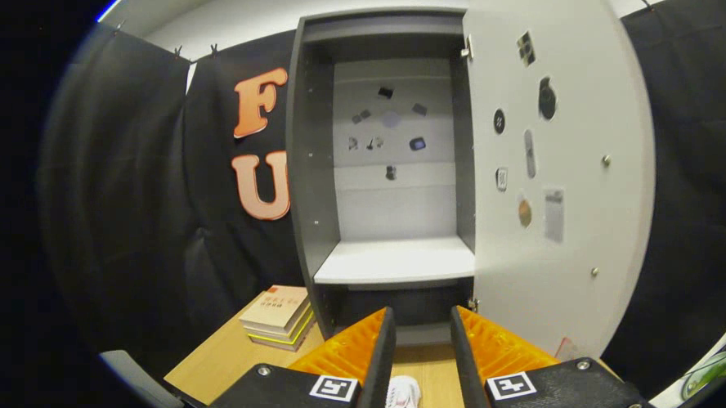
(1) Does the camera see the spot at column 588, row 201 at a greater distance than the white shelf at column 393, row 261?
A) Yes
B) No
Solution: B)
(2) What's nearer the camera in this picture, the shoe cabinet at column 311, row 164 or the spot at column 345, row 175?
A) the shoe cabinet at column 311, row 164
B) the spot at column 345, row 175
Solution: A)
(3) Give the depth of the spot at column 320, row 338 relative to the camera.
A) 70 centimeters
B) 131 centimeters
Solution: A)
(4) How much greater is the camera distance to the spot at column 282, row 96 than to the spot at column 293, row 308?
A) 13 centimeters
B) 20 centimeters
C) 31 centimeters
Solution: C)
